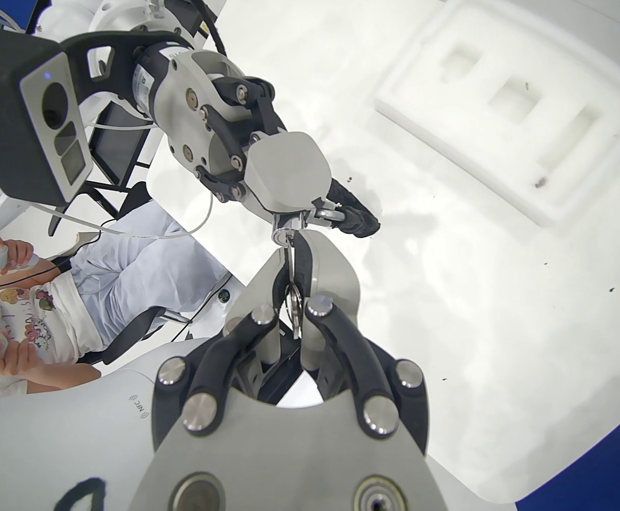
| the point at (80, 295)/the point at (276, 147) farther from lens | The point at (80, 295) |
| camera range to the point at (331, 7) | 40 cm |
| the point at (383, 204) camera range | 40 cm |
| the point at (406, 198) depth (from camera) | 39 cm |
